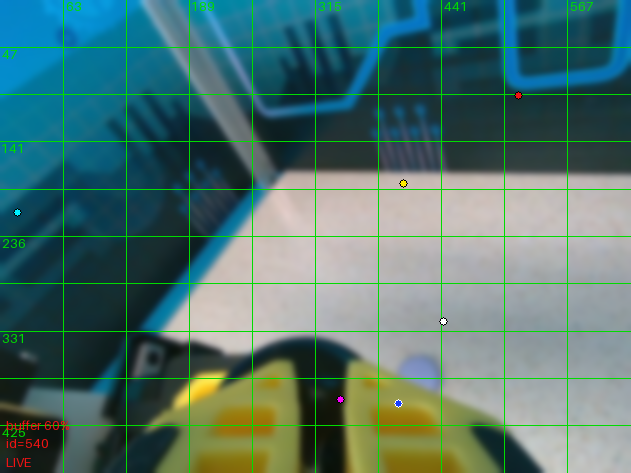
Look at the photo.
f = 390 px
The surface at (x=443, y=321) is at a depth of 49.0 cm.
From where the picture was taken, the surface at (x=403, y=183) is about 70.5 cm away.
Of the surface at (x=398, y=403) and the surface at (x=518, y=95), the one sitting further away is the surface at (x=518, y=95).
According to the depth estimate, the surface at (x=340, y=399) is 8.9 cm from the camera.
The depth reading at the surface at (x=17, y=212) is 57.0 cm.
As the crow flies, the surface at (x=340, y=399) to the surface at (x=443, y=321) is 43.4 cm.
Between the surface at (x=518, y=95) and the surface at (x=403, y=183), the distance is 23.4 cm.
